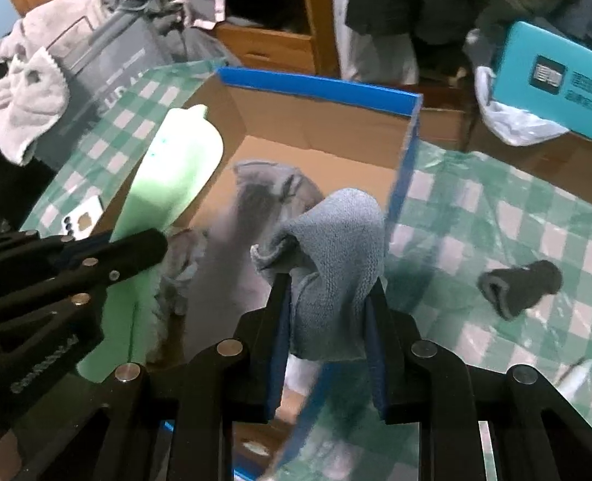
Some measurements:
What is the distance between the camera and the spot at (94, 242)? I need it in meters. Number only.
0.140
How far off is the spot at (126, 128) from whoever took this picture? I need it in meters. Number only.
0.481
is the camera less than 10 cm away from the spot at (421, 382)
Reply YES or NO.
YES.
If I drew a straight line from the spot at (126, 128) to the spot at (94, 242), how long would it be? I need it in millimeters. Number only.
427
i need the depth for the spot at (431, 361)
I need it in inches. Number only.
2.9
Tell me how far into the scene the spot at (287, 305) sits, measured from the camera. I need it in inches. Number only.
4.4
